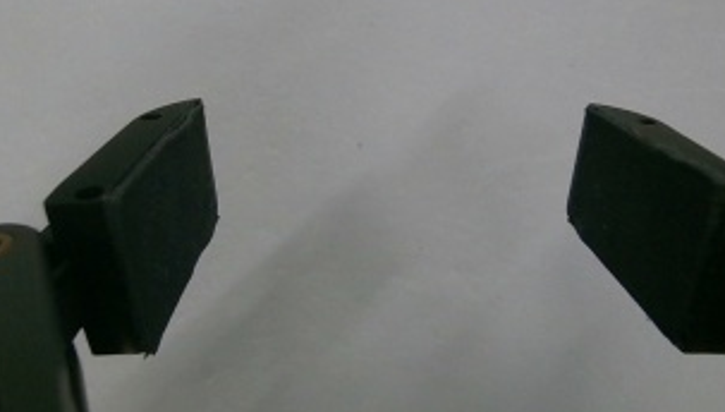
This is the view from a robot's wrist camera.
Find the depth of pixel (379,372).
It's 12.9 cm away.
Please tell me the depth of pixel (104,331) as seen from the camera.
That's 7.9 cm.
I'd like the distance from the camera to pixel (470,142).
That's 14.8 cm.
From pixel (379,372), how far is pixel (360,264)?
Straight line: 2.7 cm.
